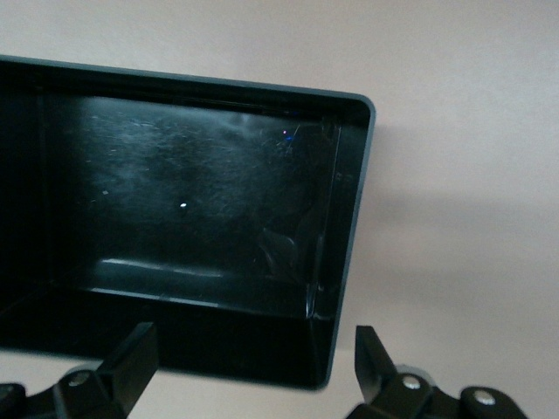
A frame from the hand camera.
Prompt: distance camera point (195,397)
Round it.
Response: 0.41 m

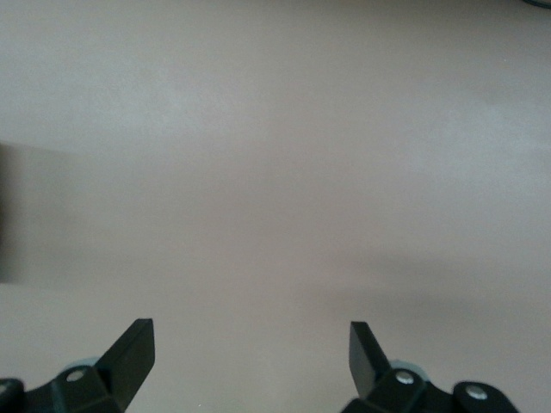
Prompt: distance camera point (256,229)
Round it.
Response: 0.58 m

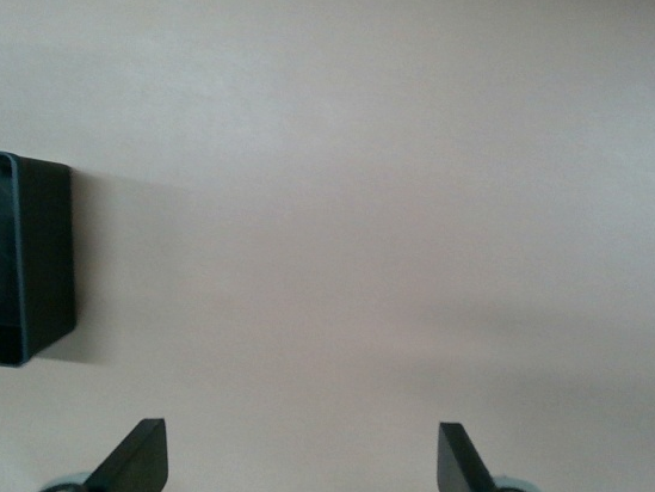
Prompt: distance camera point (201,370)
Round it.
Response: 0.61 m

